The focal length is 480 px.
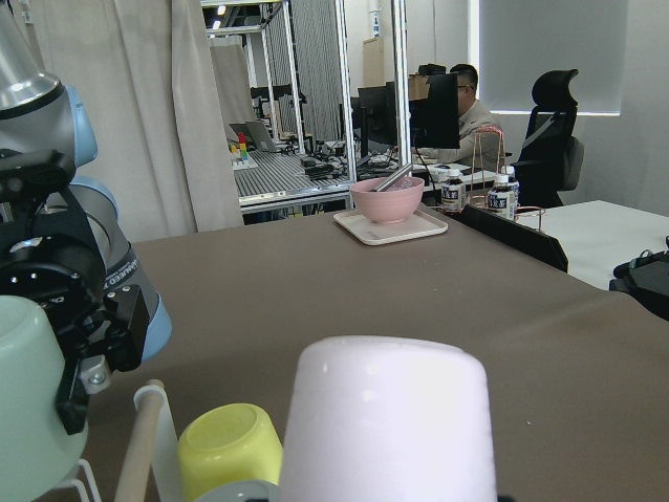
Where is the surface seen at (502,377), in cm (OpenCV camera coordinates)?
(20.1, 15.2, 58.0)

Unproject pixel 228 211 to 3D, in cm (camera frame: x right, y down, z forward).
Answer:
(-42.2, -15.8, 192.3)

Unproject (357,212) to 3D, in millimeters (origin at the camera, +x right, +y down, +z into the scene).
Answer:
(64, -111, 1381)

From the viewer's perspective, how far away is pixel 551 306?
2.433 feet

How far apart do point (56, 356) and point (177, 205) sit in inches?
66.65

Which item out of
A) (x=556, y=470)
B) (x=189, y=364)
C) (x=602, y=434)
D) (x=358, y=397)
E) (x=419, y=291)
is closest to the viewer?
(x=358, y=397)

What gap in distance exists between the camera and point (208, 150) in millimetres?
1848

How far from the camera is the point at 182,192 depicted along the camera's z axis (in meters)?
1.867

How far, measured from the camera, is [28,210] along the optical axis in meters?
0.316

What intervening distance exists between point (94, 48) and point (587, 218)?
1769mm

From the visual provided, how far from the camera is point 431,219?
4.038 feet

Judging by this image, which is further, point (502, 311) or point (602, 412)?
point (502, 311)

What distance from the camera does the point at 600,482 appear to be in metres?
0.420

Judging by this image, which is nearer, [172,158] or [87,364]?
[87,364]

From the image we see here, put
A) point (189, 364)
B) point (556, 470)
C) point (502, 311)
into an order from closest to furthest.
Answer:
point (556, 470) < point (189, 364) < point (502, 311)

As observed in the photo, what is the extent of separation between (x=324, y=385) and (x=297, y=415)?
0.011 m

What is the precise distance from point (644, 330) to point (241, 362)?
54.6 centimetres

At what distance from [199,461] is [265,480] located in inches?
1.59

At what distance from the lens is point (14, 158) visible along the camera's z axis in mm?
319

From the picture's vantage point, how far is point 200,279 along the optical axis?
101.1 cm

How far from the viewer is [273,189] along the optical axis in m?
2.068

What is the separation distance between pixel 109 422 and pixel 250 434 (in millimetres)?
369

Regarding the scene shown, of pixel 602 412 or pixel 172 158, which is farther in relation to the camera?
pixel 172 158
